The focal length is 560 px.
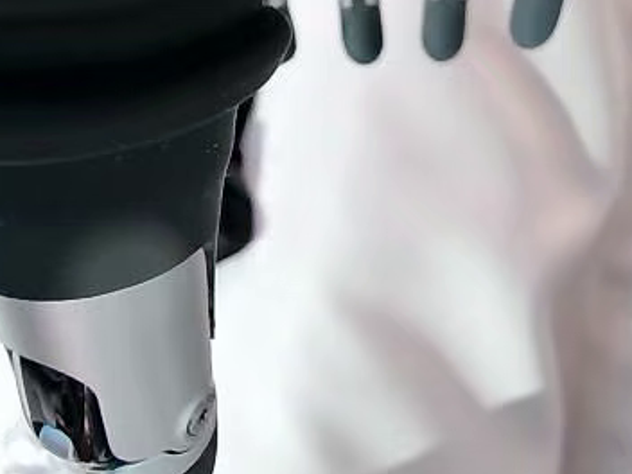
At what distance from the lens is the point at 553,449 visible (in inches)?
11.57

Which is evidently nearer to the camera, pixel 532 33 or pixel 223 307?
pixel 532 33

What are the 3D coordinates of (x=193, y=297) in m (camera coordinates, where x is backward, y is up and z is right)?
(-0.075, -0.007, -0.015)

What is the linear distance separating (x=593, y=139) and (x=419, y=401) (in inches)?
6.68

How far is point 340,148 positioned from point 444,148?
57mm

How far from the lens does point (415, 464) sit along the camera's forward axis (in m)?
0.282

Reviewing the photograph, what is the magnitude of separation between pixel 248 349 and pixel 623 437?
0.680ft

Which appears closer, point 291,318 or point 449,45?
point 449,45

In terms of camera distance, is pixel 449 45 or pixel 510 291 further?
pixel 510 291

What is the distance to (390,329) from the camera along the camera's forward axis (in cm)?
28.6

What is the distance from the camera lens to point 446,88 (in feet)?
0.954

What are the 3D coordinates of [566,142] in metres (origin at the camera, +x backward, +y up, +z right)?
(-0.295, 0.051, 0.136)

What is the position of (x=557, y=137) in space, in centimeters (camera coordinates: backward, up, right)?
(-29.4, 5.4, 13.0)

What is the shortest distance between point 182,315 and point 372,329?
0.725 ft

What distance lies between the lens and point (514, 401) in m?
0.288

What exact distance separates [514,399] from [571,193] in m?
0.112

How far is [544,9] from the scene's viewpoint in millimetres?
153

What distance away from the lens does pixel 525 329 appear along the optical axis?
0.287m

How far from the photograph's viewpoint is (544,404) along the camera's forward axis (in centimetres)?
29.1

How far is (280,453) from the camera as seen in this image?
296 mm

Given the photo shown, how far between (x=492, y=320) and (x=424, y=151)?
0.305 ft
